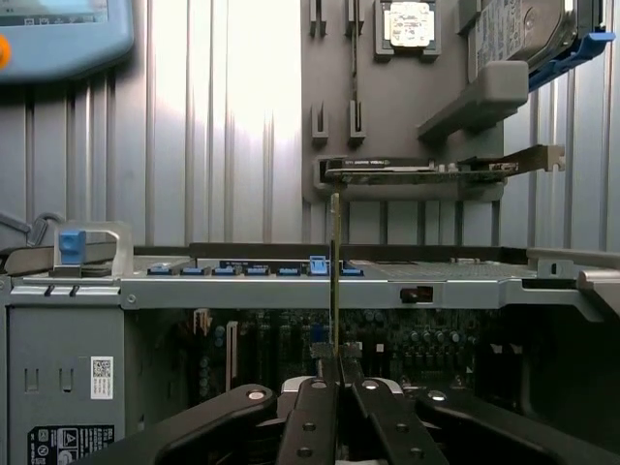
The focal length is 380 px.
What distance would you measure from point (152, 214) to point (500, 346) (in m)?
0.364

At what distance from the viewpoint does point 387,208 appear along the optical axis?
1.290 ft

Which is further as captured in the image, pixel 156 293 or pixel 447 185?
pixel 447 185

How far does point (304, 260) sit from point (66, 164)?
10.06 inches

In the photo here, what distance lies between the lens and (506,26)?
31.0 centimetres

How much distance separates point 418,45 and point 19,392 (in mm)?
419

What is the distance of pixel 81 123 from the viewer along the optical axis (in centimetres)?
37.6

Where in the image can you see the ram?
(335, 282)

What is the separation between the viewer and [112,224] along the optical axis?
9.82 inches

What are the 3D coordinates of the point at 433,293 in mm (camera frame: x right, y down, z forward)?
(74, 33, 226)

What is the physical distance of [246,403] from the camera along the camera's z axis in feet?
0.311

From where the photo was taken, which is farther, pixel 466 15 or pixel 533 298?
pixel 466 15

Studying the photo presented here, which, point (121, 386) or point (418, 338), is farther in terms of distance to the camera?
point (418, 338)

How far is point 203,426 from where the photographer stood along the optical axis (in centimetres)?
8.4

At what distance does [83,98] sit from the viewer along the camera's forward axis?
37.6 centimetres

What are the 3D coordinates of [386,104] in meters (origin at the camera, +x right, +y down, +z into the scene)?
(0.077, -0.133, 0.381)

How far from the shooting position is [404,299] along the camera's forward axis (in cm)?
22.5

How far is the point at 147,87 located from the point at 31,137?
0.125 meters
